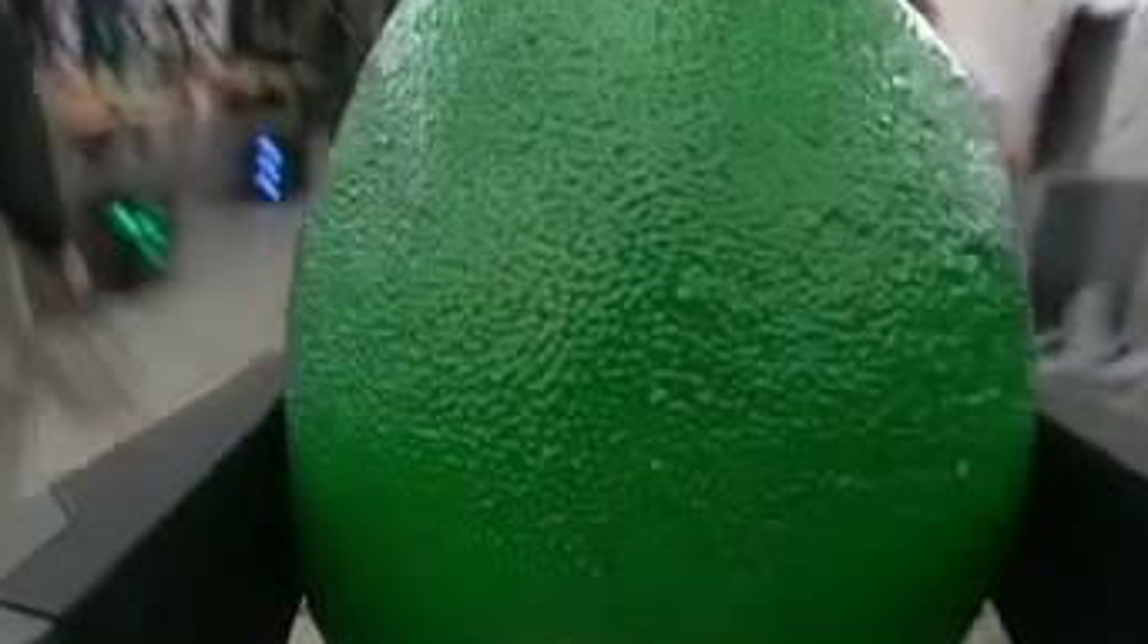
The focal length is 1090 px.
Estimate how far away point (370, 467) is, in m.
0.079
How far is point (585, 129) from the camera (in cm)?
7.7
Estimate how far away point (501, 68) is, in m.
0.080
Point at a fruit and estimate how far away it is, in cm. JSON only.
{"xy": [662, 397], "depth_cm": 7.4}
